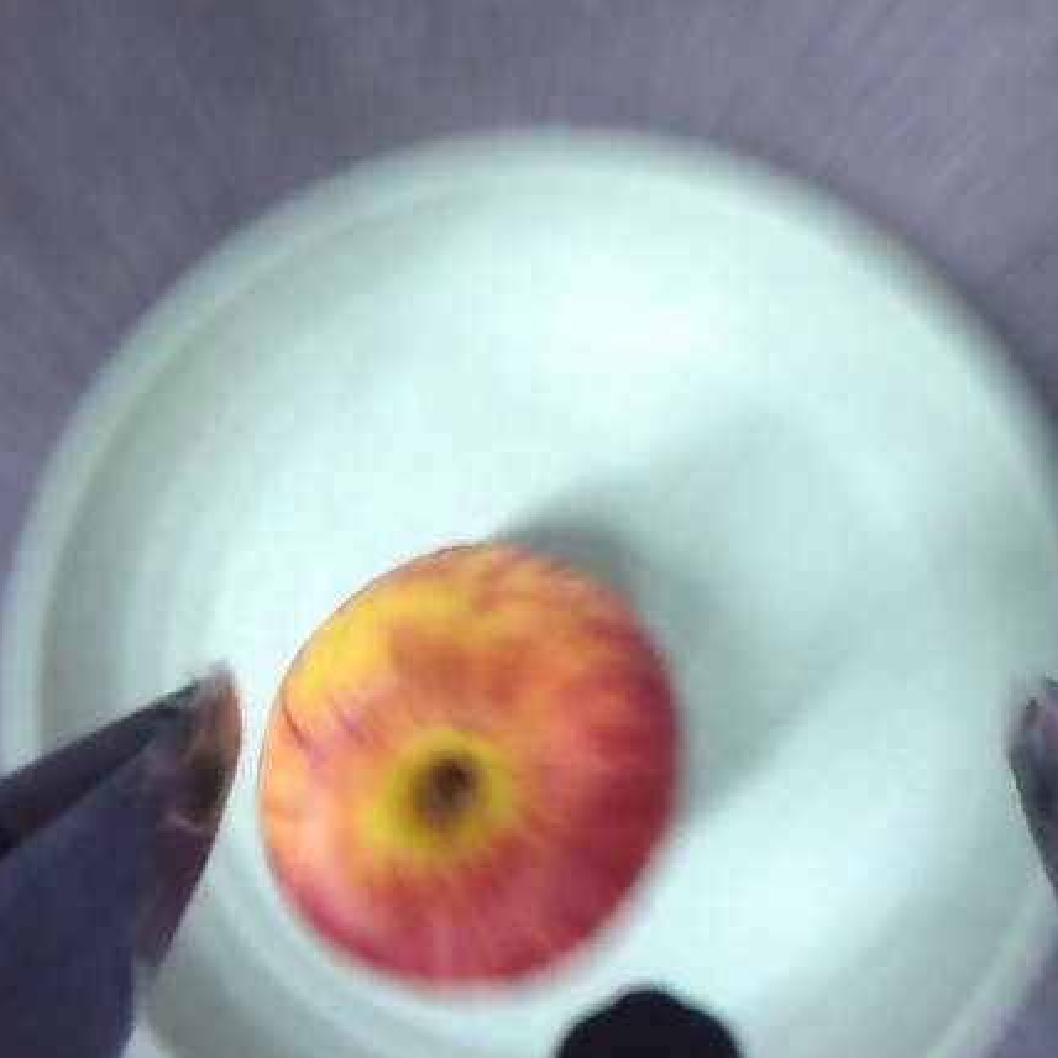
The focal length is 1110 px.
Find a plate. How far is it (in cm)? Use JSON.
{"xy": [629, 354], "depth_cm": 22.3}
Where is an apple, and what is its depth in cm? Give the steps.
Pixel: (470, 757)
Edge pixels: (369, 963), (568, 565)
Apparent size = √((568 - 369)² + (963 - 565)²) = 445 px
Actual size ≈ 6.4 cm
Depth = focal length · actual size / apparent size = 1110 · 6.4 / 445 = 16.0 cm
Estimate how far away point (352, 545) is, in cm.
22.5
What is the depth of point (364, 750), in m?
0.155
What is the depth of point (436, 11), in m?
0.234
